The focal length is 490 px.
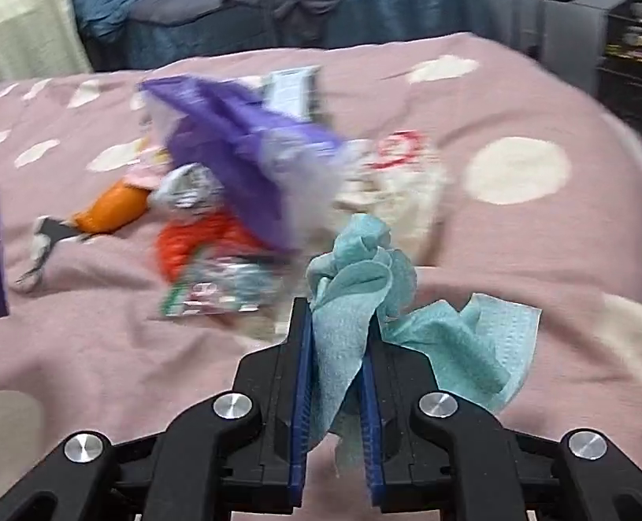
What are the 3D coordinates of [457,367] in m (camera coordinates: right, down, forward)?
(0.035, 0.029, 0.122)

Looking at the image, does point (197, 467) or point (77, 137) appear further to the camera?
point (77, 137)

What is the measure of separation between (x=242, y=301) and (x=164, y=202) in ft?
0.26

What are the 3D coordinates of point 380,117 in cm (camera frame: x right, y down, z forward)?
(4.9, -11.6, 38.1)

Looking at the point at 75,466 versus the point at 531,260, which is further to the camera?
the point at 531,260

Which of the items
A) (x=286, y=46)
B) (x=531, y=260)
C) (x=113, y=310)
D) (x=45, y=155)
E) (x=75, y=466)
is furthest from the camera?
(x=286, y=46)

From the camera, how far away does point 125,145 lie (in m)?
0.49

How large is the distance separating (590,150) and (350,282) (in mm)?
270

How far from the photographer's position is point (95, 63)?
181.4 centimetres

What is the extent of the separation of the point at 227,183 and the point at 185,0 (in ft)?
4.57

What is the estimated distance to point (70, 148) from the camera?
0.54 meters

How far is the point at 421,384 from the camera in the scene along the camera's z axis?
88 millimetres

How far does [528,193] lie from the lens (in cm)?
27.9

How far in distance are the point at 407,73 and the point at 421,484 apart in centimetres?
43.0

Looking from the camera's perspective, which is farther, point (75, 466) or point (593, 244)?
point (593, 244)

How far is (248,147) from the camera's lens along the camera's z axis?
10.11 inches

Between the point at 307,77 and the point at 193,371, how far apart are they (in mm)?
253

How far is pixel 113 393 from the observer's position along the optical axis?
207 mm

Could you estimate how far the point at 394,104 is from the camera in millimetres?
390

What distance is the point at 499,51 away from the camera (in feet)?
1.45

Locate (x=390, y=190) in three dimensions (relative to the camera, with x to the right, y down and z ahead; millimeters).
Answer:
(42, -42, 289)

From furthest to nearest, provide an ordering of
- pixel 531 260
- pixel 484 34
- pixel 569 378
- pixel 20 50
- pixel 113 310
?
pixel 20 50
pixel 484 34
pixel 113 310
pixel 531 260
pixel 569 378

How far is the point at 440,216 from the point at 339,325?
21.0 cm
